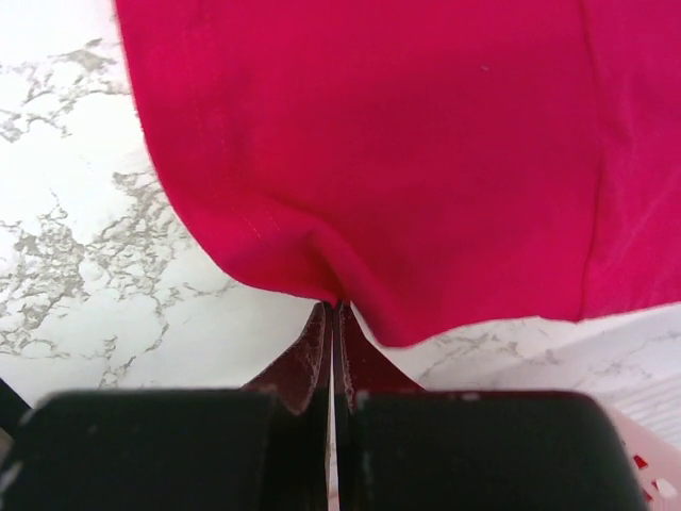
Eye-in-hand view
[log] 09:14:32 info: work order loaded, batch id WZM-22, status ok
how far away is the cloth located at (335, 287) from the camera in this shot
Answer: 16.2 cm
The cloth located at (335, 287) to the spot at (530, 377), how far?
Answer: 13.2 cm
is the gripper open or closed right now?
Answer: it's closed, with the tips nearly touching.
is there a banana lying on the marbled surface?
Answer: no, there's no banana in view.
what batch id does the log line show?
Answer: the batch id is WZM-22.
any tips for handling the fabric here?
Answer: pinch it firmly by the edge and lift slowly so it doesn't slip or bunch up.
